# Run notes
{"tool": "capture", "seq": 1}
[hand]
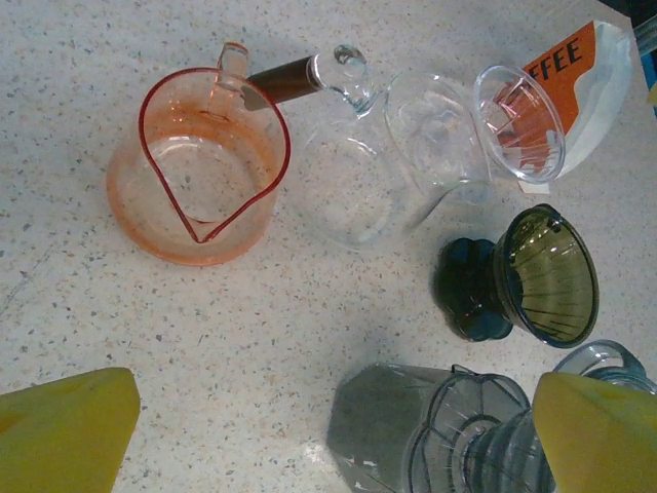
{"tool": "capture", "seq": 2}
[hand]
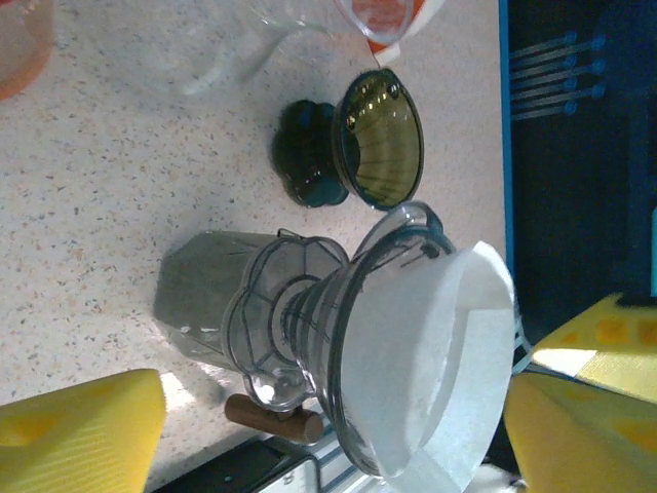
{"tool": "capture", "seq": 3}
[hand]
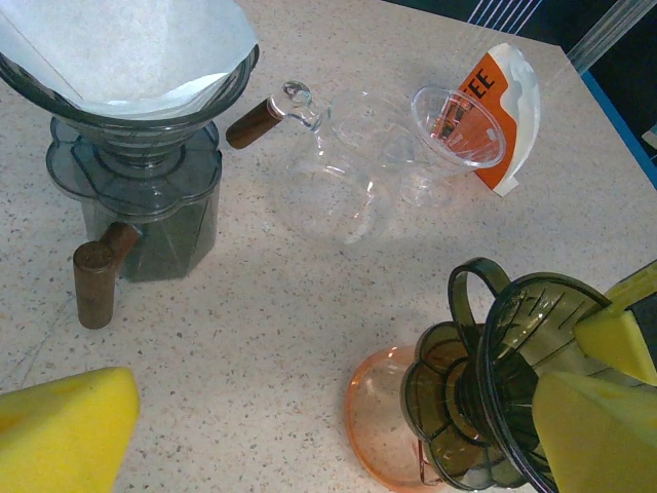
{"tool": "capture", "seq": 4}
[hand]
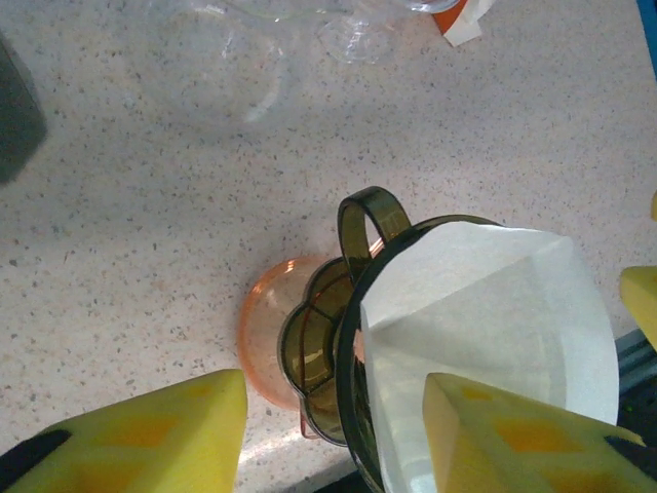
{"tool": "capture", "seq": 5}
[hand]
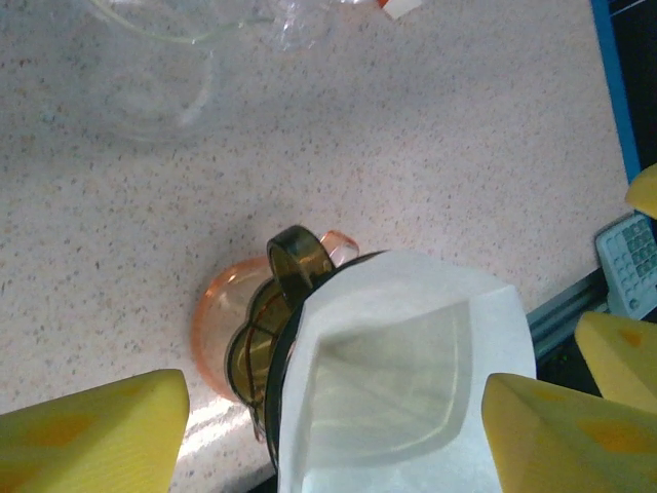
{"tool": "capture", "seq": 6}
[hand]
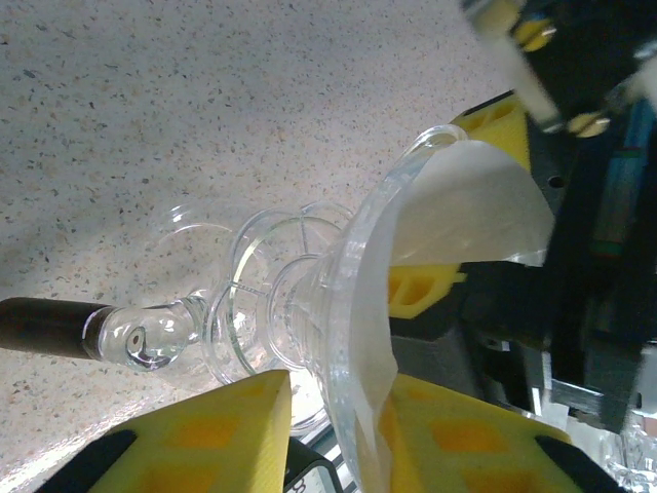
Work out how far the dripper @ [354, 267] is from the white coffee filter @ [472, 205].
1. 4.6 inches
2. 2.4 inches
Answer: 2.
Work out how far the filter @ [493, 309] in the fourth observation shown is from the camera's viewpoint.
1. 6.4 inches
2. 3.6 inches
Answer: 1.
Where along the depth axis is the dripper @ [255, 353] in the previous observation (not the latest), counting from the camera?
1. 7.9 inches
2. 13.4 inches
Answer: 1.
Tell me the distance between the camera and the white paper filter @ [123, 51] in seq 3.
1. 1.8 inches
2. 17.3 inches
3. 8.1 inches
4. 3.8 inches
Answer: 3.
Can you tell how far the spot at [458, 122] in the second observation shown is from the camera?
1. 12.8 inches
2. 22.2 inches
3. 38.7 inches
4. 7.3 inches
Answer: 2.
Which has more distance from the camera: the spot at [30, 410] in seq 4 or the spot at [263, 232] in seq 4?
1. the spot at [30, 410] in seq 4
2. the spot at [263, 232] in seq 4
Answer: 2.
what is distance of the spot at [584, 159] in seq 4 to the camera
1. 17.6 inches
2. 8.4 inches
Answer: 1.
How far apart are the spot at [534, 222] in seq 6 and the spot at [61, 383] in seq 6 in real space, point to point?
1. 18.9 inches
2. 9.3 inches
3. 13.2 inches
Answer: 2.
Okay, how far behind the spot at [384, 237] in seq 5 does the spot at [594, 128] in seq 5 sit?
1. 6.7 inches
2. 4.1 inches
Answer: 1.
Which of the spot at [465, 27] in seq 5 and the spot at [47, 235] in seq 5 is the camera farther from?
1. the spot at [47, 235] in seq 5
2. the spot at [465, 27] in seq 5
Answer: 2.
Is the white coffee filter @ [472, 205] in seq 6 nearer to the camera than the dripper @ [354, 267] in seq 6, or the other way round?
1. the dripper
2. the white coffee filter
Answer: 1.
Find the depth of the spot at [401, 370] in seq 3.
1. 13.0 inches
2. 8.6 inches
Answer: 1.
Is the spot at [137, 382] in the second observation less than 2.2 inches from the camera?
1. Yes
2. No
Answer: 2.
